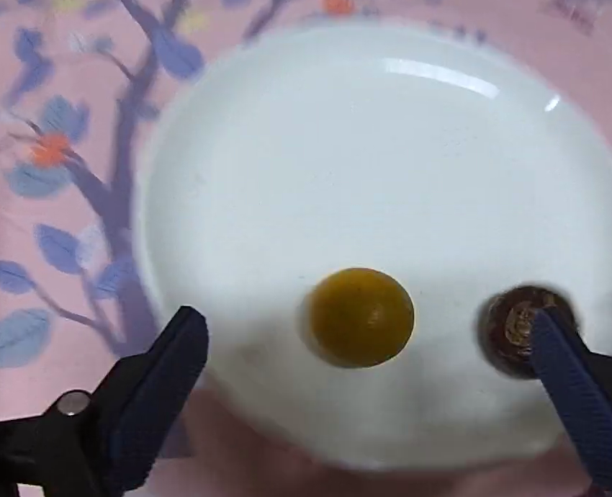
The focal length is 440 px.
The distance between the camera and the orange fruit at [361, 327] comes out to 15.9 centimeters.
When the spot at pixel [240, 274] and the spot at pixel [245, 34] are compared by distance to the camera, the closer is the spot at pixel [240, 274].
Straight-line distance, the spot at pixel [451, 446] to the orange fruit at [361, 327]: 5.8 centimeters.
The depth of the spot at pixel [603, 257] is 19.9 centimeters.
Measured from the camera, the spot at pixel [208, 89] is 21.7 centimeters away.
